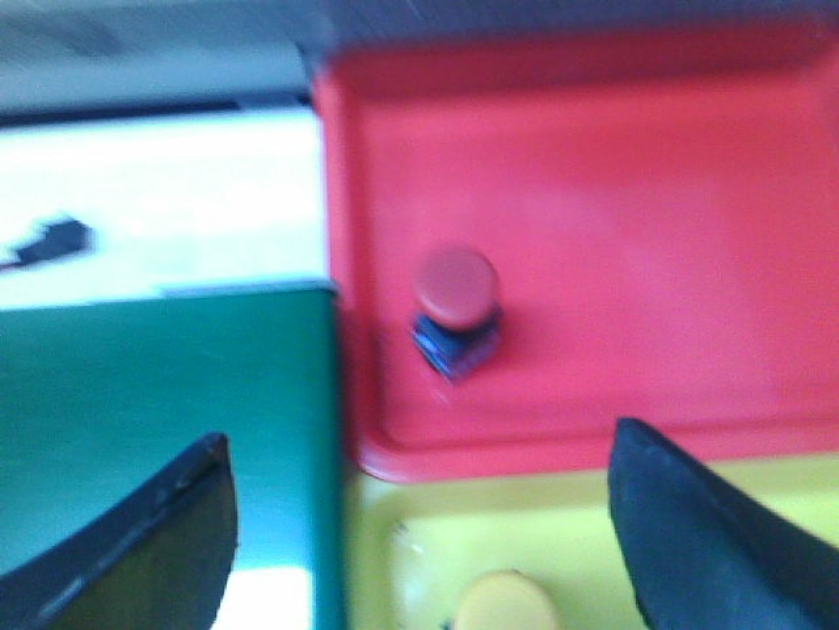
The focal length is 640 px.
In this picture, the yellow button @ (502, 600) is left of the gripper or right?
right
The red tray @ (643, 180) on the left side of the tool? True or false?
false
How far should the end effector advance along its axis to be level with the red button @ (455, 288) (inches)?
6.4 in
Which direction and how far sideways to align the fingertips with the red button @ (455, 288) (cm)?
right by 1.3 cm
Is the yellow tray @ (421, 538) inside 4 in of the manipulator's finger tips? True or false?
false
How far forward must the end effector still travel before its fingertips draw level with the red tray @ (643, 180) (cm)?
29.1 cm
